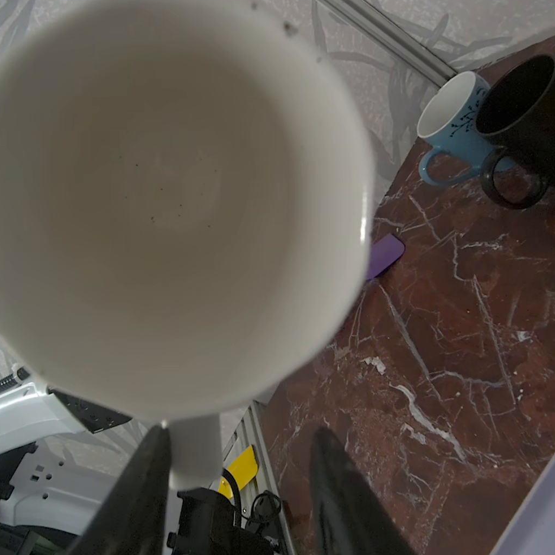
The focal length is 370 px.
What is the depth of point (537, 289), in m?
0.340
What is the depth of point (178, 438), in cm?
9.3
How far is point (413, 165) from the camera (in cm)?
65.2
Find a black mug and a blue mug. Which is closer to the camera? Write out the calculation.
Black mug: at (528, 120), depth ≈ 32.3 cm
Blue mug: at (449, 116), depth ≈ 43.2 cm
Comparison: 32.3 < 43.2
Closer to the camera: black mug
